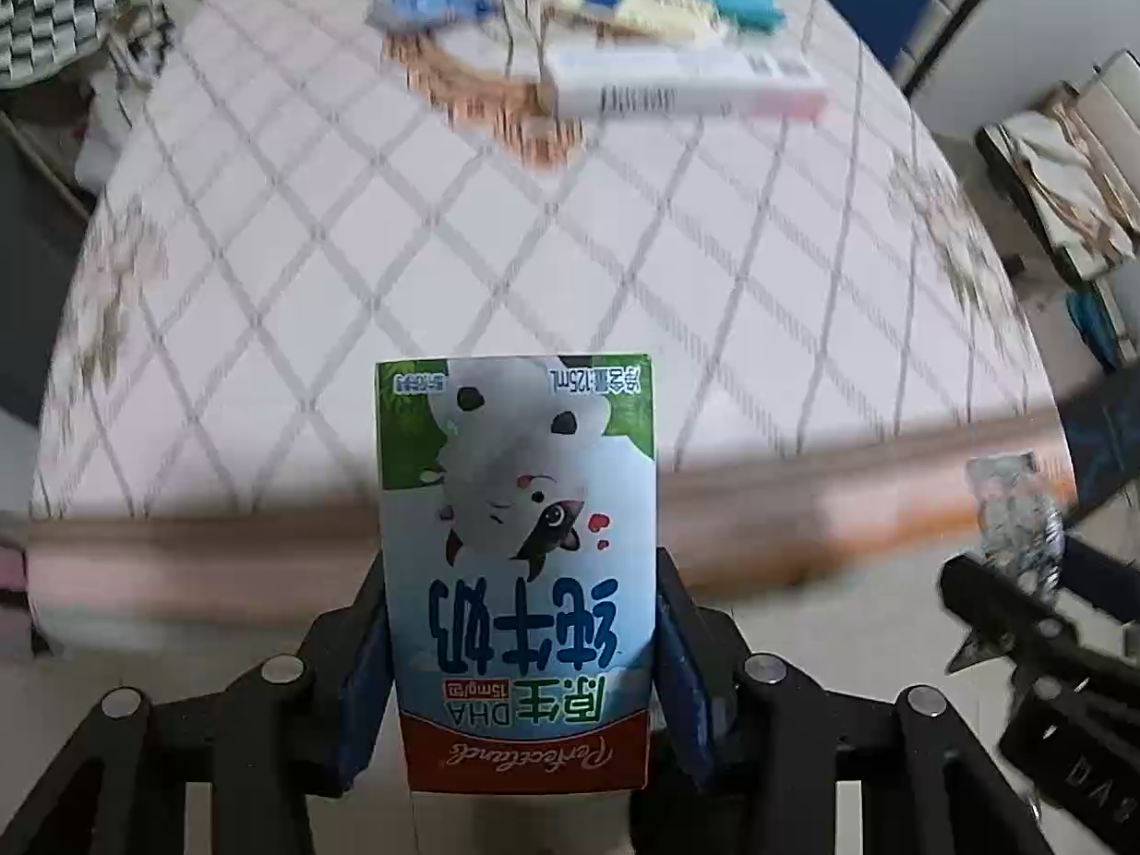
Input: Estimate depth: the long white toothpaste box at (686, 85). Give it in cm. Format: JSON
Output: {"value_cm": 31.5}
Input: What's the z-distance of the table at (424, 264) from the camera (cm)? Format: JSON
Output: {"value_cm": 29.0}
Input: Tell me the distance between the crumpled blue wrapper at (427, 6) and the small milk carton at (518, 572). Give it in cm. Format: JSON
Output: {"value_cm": 44.8}
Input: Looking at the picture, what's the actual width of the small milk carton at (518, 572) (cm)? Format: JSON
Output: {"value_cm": 4.6}
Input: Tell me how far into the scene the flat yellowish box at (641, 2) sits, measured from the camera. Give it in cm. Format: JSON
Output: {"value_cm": 38.0}
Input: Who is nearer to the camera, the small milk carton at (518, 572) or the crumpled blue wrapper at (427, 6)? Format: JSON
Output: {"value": "small milk carton"}
